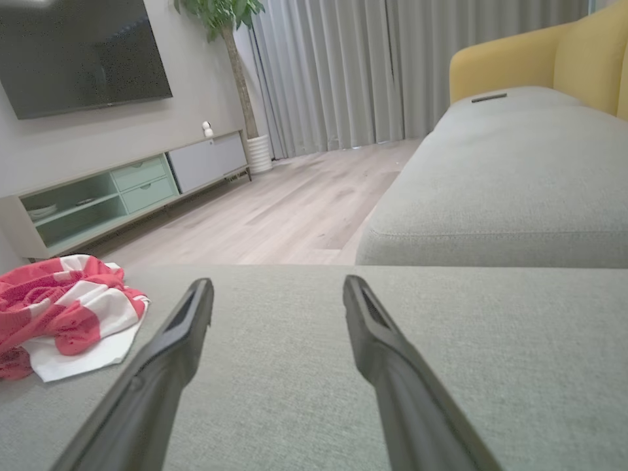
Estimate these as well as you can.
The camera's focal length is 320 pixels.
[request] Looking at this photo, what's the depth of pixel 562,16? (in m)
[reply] Somewhere near 2.800 m.
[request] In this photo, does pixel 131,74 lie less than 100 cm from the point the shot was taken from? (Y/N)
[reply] N
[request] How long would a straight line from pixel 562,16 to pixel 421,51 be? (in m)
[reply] approx 1.067 m
